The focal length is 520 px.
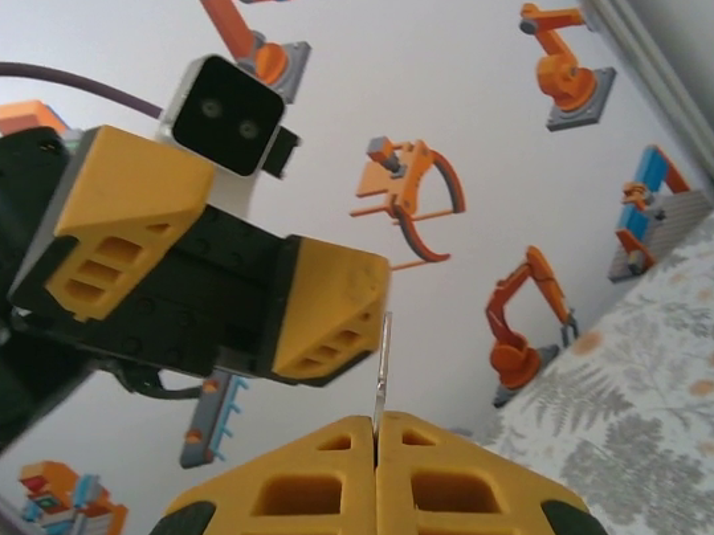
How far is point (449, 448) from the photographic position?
0.256 ft

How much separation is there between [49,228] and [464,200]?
60.8 cm

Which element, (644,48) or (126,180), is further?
(644,48)

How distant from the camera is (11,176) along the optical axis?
0.792 ft

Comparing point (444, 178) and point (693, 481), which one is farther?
point (444, 178)

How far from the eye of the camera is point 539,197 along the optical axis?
0.71 m

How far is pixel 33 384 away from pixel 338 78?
20.09 inches

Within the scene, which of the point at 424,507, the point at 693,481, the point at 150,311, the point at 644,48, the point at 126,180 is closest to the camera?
the point at 424,507

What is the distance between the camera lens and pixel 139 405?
666 millimetres

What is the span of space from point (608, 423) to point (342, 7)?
1.867 ft

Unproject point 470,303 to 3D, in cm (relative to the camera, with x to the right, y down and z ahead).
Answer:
(15.8, 5.0, 72.1)

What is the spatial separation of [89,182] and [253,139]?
4.09 inches

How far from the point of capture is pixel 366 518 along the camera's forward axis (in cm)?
6.2

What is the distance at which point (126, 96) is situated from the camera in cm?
62.2

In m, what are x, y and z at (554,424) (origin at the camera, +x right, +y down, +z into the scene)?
(0.218, 0.173, 0.573)

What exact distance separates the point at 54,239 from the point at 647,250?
2.593 feet

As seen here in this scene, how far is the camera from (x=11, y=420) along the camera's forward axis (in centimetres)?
26.9

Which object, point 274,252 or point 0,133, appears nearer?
point 274,252

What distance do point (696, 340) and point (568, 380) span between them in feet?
0.48

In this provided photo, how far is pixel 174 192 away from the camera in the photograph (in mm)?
135

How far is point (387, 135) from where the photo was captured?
675mm

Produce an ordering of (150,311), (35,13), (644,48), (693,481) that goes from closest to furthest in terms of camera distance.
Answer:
1. (150,311)
2. (693,481)
3. (35,13)
4. (644,48)

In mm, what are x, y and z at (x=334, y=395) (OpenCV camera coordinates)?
(-30, 171, 707)
